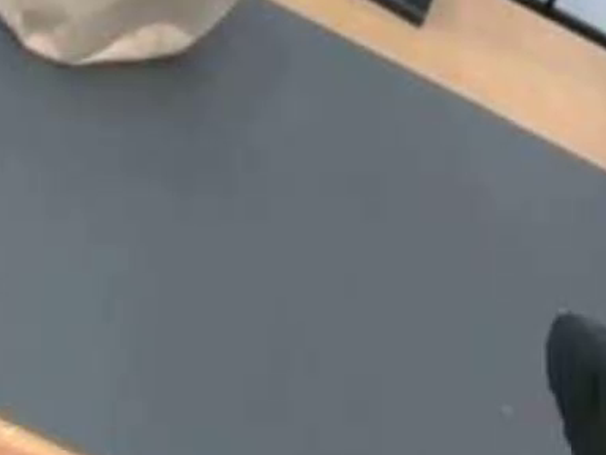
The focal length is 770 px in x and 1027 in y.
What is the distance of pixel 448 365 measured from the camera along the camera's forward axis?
1.256 feet

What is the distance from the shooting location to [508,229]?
0.499 meters

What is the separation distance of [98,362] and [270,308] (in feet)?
0.297

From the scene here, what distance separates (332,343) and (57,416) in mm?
136

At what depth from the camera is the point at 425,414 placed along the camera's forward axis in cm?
35.2

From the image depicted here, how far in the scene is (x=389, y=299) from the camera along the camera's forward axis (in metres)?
0.399

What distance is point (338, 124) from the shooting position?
1.652 ft

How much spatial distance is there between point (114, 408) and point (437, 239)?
0.762 ft

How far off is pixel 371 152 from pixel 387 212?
1.95 inches

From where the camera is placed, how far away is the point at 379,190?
468 millimetres

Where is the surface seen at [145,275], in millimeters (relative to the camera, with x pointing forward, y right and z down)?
(335, -70, 16)

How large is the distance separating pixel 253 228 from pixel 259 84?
0.403ft

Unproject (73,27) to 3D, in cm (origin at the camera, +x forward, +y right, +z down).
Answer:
(39.3, -11.8, -7.7)

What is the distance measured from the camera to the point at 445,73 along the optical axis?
0.634 metres

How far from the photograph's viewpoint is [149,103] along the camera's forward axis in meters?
0.428

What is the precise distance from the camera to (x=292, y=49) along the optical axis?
1.798 feet

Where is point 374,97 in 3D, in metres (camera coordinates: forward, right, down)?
(0.549, 0.045, -0.065)

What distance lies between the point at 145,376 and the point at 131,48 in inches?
7.07
